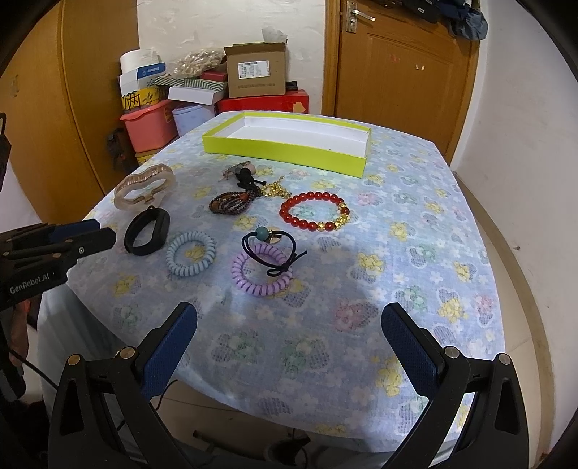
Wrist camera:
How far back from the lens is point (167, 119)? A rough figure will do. Approximately 766 mm.
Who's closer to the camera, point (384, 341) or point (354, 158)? Point (384, 341).
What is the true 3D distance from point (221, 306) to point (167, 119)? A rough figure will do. Approximately 967 mm.
